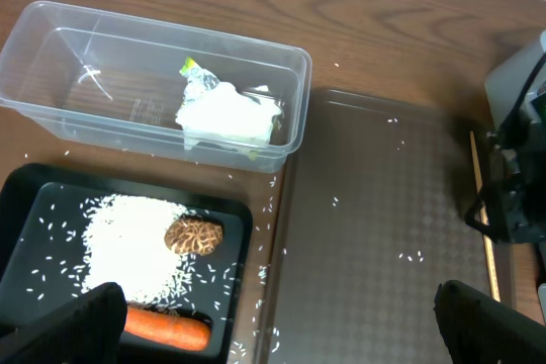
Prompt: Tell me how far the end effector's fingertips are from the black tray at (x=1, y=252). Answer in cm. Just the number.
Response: 39.7

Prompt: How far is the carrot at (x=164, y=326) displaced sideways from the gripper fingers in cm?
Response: left: 12.0

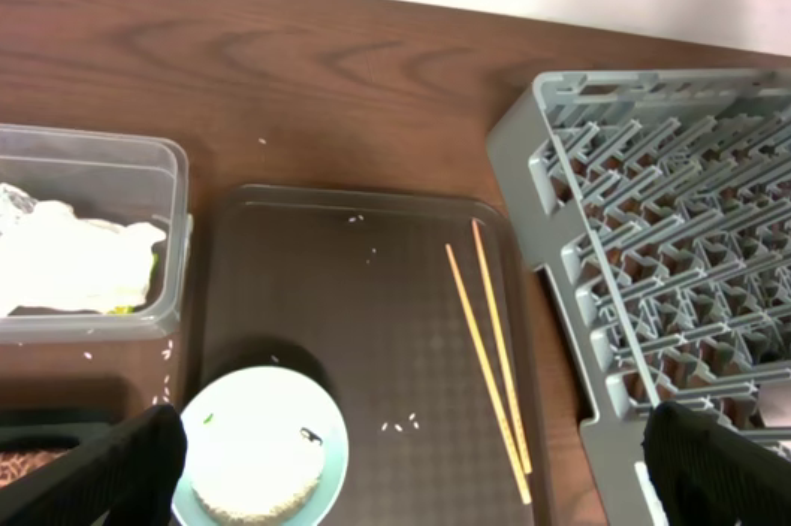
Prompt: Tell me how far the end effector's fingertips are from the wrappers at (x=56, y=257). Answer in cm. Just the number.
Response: 35.7

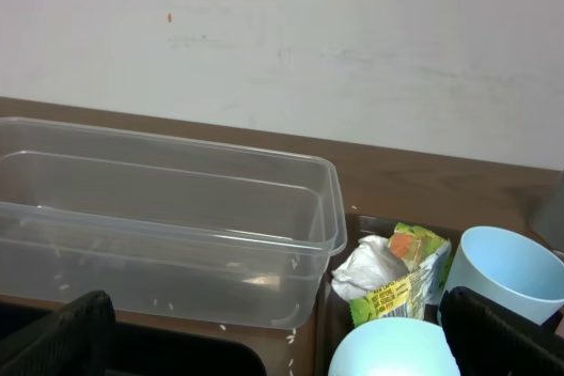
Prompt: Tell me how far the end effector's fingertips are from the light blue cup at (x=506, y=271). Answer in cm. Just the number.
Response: 26.5

